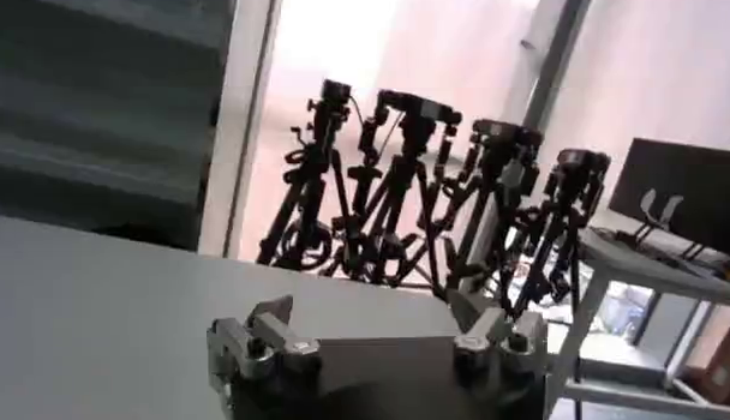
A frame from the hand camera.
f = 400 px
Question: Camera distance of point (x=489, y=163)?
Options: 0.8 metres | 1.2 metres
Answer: 1.2 metres

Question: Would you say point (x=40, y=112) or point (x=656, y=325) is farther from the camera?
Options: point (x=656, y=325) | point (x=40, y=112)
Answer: point (x=656, y=325)

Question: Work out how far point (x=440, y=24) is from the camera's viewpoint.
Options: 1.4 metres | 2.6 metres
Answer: 1.4 metres

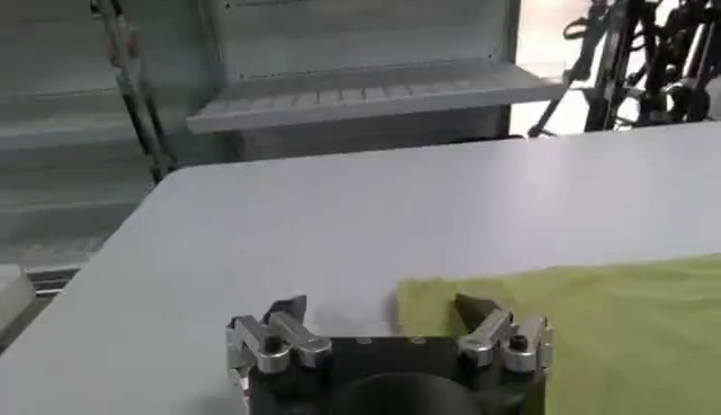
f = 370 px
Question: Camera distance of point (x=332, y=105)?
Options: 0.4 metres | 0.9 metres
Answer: 0.9 metres

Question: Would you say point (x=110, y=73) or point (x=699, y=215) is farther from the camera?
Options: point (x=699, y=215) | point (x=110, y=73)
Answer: point (x=110, y=73)

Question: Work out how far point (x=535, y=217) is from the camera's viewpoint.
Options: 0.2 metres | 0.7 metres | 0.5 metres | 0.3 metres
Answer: 0.3 metres

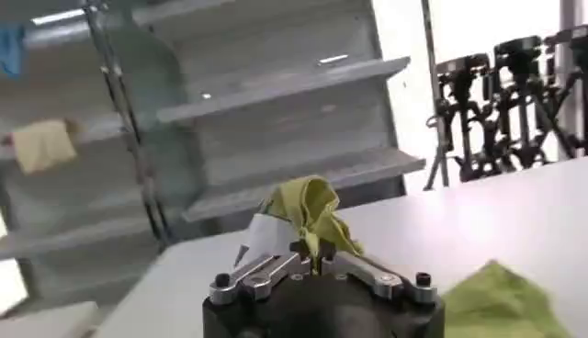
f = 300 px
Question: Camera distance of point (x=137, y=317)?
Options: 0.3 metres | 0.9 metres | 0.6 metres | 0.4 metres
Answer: 0.4 metres

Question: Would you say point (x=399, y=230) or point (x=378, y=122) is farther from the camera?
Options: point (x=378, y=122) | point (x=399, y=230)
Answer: point (x=378, y=122)

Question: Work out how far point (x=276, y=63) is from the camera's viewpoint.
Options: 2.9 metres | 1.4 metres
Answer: 1.4 metres

